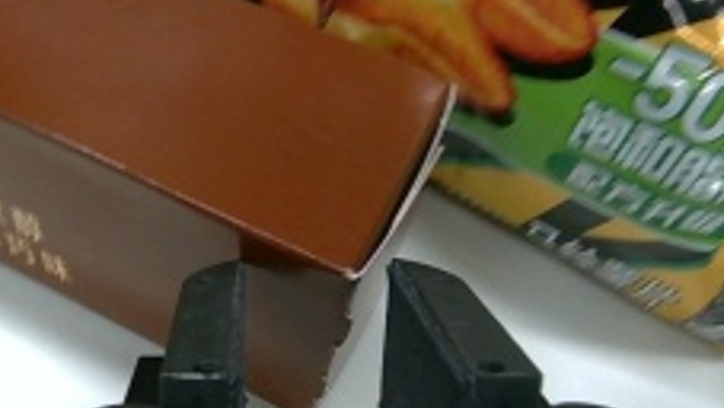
Operator: Judge whether the long brown cardboard box @ [46, 132] lies more than 200 mm away from the camera. Reply YES or NO.
Robot: NO
Operator: is the spot at [448, 180] closer than 320 mm to the camera
Reply YES or NO.
Robot: YES
Operator: Give the depth of the spot at [680, 132] relative to the camera. (Unit: mm)
Robot: 130 mm
